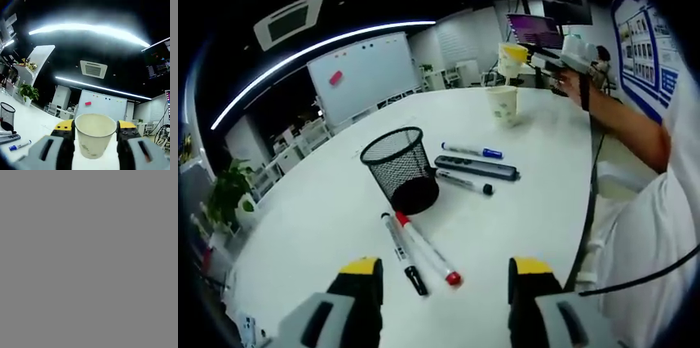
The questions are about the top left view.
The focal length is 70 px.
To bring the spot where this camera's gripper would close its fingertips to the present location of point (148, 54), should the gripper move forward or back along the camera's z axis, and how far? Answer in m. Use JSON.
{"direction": "forward", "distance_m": 0.329}

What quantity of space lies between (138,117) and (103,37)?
5831 mm

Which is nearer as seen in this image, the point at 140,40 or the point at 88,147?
the point at 88,147

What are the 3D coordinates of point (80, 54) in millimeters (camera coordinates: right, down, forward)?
(-175, -1034, 2388)

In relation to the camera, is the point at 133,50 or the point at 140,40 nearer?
the point at 140,40

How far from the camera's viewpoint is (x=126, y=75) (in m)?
2.614

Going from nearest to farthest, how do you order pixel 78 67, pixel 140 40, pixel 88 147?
pixel 88 147
pixel 140 40
pixel 78 67

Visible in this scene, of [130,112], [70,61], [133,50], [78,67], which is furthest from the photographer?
[130,112]

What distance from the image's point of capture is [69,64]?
10.042ft

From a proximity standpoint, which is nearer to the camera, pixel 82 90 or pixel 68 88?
pixel 82 90

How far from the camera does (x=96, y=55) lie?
2249 millimetres

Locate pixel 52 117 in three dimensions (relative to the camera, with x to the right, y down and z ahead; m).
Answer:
(-0.469, 0.448, 0.919)

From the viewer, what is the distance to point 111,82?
3419 mm

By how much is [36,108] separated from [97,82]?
10.569 ft

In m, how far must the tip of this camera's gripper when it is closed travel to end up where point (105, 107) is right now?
1.224

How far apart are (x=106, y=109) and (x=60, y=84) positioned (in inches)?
207.33

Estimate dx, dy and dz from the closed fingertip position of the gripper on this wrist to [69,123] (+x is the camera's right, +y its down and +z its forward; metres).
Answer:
(-0.054, -0.005, -0.035)

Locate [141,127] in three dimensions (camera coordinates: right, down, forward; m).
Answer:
(2.725, 2.199, 2.479)

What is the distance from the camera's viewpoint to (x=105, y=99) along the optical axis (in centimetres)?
131.9

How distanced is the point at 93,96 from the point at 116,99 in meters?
0.437

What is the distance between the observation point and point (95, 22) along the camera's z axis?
123.0cm

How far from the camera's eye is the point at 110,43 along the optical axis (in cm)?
169.4

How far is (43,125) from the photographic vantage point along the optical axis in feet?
1.506

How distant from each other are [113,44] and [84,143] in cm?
211.2

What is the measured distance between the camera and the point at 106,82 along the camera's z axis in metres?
3.552

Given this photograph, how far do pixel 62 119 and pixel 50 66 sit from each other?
11.051ft

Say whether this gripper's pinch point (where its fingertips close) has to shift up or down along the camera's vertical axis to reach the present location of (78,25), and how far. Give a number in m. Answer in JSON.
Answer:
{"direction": "up", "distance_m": 1.405}
